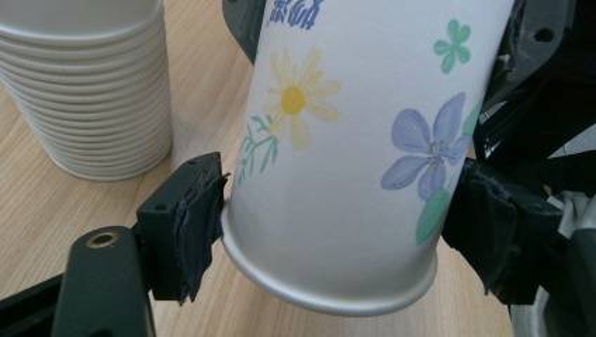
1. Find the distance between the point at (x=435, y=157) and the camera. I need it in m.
0.067 m
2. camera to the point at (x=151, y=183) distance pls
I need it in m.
0.185 m
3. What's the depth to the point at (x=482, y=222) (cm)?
7.6 cm
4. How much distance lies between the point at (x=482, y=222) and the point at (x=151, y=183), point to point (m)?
0.174 m
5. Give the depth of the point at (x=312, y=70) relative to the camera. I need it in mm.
62 mm
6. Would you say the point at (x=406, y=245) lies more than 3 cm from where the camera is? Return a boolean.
true
